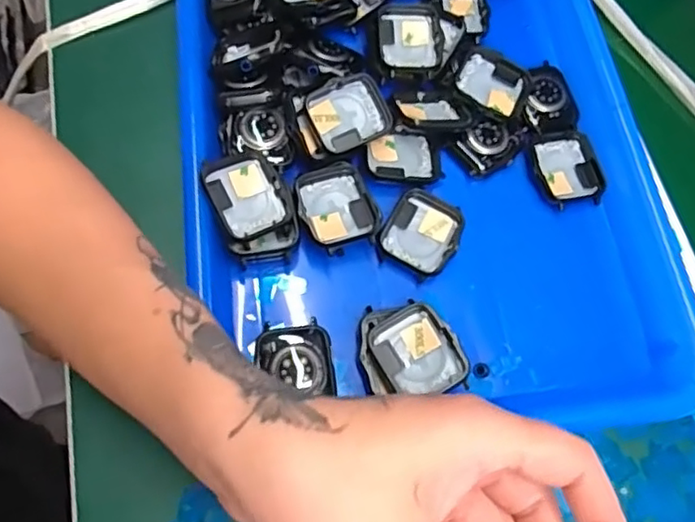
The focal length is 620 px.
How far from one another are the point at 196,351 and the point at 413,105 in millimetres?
208

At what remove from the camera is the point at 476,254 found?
34.1 cm

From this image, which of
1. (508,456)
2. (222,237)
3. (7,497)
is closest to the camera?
(508,456)

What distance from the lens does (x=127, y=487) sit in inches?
11.27

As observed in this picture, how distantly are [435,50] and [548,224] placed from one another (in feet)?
0.392

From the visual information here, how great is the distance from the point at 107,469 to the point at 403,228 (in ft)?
0.605

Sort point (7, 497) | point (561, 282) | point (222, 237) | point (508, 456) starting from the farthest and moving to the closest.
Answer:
1. point (7, 497)
2. point (561, 282)
3. point (222, 237)
4. point (508, 456)

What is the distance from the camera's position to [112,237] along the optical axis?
253 millimetres

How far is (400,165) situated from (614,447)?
0.591 feet

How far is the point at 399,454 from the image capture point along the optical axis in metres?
0.207

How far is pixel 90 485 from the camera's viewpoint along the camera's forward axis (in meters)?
0.284

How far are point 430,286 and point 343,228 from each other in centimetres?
5.7

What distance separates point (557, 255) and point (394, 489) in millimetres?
189

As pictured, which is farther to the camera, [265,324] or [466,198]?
[466,198]

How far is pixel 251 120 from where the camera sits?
1.066ft

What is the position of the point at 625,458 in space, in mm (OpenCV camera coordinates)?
(137, 96, 319)

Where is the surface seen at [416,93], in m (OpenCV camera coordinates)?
(0.040, -0.099, 0.359)

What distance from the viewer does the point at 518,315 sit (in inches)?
13.08

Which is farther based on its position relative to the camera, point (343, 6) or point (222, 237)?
point (343, 6)

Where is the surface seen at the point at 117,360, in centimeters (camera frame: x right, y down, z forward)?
(-8.6, 3.7, 23.5)

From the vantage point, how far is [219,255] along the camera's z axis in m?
0.311

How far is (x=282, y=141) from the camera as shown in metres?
0.326

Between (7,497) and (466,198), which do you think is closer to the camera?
(466,198)
